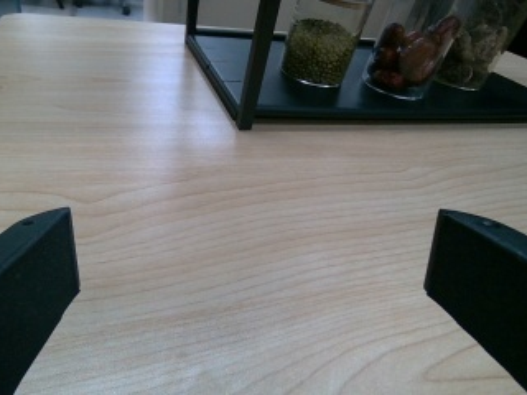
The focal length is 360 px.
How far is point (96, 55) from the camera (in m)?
0.346
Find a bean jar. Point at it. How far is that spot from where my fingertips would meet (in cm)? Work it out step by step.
Where the fingertips would meet: pixel (247, 221), depth ≈ 11.4 cm
Bean jar: pixel (422, 25), depth ≈ 30.8 cm
Forward = object depth − fingertip depth = 30.8 − 11.4 = 19.4 cm
Right of the fingertips ≈ 16.9 cm
Down from the fingertips ≈ -15.7 cm
Straight-line distance = √(forward² + right² + down²) = √(19.4² + 16.9² + (-15.7)²) = 30.1 cm
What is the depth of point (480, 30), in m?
0.339
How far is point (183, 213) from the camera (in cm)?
18.9
